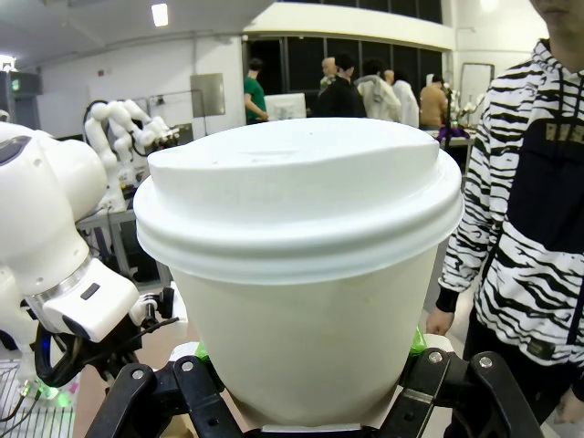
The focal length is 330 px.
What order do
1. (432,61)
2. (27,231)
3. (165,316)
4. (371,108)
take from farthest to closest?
(432,61) → (371,108) → (165,316) → (27,231)

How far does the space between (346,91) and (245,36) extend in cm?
372.2

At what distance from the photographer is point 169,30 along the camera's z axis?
15.107 feet

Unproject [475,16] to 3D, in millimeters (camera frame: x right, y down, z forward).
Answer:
(3643, -4165, 4914)

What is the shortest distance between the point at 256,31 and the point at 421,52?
3.607 metres

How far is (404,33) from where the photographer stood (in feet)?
19.202

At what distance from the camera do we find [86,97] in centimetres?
483.1

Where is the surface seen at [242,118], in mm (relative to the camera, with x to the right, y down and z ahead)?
(-933, -2028, 5939)

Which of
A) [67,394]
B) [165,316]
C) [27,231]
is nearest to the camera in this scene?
[27,231]

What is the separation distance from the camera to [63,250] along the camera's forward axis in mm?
244

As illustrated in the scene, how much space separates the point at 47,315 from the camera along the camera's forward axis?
238 mm

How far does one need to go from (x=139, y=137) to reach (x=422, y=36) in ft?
21.348

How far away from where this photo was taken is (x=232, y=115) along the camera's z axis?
5.867 metres

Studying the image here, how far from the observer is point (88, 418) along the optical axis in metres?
0.516

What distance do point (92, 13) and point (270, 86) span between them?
3.619 m

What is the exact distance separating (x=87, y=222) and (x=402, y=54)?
21.964ft

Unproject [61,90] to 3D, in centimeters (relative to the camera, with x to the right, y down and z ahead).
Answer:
(-416.6, -245.7, 460.6)

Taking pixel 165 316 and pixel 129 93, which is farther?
pixel 129 93

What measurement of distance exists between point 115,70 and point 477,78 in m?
6.838

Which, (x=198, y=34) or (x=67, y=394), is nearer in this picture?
(x=67, y=394)

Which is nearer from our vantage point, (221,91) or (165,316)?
(165,316)

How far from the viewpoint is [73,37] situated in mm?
3435

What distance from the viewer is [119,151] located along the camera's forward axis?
2.472 meters
